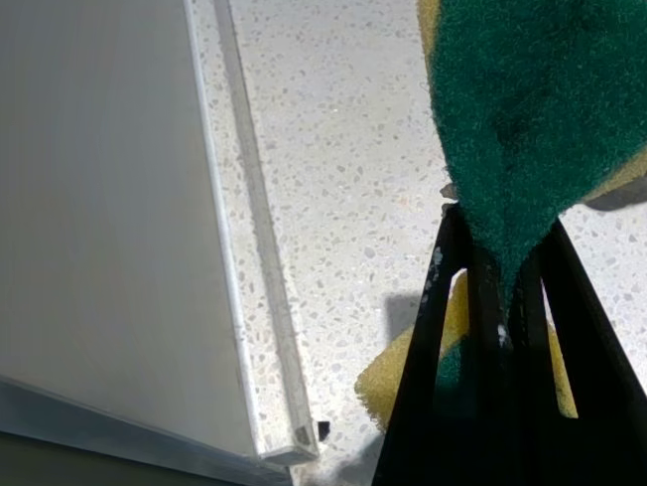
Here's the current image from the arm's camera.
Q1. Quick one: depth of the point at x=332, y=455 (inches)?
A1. About 11.5 in

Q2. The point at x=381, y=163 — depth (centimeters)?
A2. About 35.3 cm

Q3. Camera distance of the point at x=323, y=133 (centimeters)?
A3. About 36.8 cm

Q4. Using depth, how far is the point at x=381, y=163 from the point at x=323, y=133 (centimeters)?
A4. About 3.9 cm

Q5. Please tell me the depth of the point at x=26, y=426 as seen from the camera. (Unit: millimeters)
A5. About 162 mm

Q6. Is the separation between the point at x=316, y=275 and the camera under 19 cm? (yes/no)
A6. No

